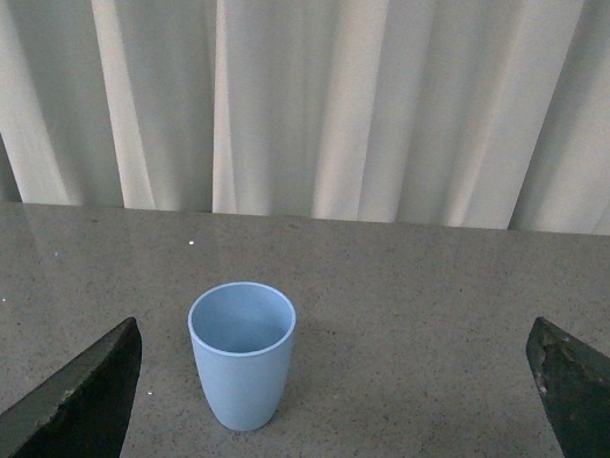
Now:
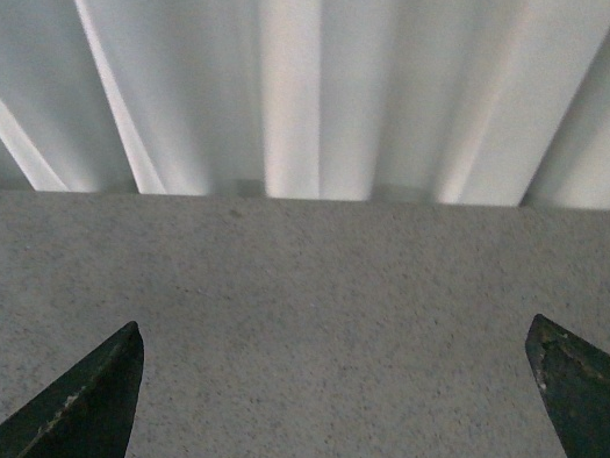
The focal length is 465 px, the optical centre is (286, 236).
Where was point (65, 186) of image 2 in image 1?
[154, 203]
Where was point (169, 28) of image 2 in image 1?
[272, 77]
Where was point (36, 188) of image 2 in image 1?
[127, 206]
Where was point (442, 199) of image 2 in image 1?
[450, 222]
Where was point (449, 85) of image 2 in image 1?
[454, 131]
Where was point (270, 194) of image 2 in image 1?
[319, 216]
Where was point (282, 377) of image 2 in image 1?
[351, 319]
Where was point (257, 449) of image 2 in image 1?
[340, 360]
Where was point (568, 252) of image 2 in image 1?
[549, 257]
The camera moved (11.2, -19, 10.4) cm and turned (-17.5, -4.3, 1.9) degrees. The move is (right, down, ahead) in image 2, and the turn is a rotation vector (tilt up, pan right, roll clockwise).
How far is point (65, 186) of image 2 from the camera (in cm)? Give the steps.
Match in image 1: (154, 203)
Lens distortion: small
With the camera's turn undone = (154, 203) rotated by (17.5, 4.3, -1.9) degrees = (180, 59)
Parallax in y = 59 - 186 = -127 px
Pixels from centre = 59 - 236 = -177 px
Depth = (focal length * move down - pixels from centre * move ahead) / parallax = (465 * (-19) - (-177) * 10.4) / (-127) = (-8835 - (-1840.8)) / (-127) = -6994.2 / (-127) = 55.1 cm
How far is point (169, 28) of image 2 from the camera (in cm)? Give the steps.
Match in image 1: (272, 77)
Lens distortion: small
With the camera's turn undone = (272, 77) rotated by (17.5, 4.3, -1.9) degrees = (299, -107)
Parallax in y = -107 - 28 = -135 px
Pixels from centre = -107 - 236 = -343 px
Depth = (focal length * move down - pixels from centre * move ahead) / parallax = (465 * (-19) - (-343) * 10.4) / (-135) = (-8835 - (-3567.2)) / (-135) = -5267.8 / (-135) = 39.0 cm
